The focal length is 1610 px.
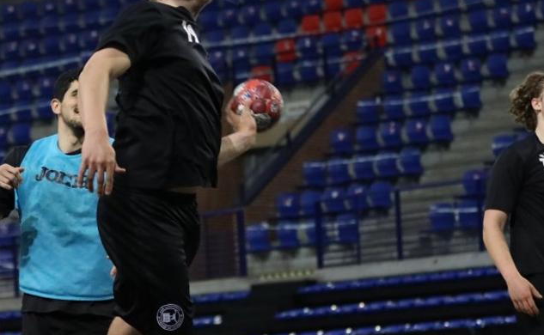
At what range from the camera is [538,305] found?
6842mm

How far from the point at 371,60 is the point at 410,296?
658cm

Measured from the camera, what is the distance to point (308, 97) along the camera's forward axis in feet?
82.2

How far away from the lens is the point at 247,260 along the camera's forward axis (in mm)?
21548

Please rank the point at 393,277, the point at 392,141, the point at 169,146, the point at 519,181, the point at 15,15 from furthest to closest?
the point at 15,15
the point at 392,141
the point at 393,277
the point at 519,181
the point at 169,146

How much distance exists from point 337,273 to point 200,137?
1476 cm

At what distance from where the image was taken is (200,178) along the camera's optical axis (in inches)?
218

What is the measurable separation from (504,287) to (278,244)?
13.3 feet

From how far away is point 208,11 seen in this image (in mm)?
27707

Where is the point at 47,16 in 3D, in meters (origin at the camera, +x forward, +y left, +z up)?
(29.75, 4.15, 2.79)

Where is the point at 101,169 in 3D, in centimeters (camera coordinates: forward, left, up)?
(505, 54, -1)

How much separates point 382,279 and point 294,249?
207cm

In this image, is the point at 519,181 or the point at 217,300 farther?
the point at 217,300

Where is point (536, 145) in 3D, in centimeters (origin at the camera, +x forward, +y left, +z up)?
(714, -117, 10)

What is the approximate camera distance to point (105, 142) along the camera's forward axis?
200 inches

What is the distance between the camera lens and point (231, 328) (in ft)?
65.3

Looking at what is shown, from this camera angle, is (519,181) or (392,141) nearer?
(519,181)

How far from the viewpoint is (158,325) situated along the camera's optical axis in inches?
214

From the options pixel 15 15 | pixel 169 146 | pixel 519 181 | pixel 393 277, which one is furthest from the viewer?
pixel 15 15

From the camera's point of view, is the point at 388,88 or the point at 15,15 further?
the point at 15,15

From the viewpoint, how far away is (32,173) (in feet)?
22.5

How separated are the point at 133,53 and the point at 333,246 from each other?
51.8 ft

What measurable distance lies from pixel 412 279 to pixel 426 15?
24.2 feet
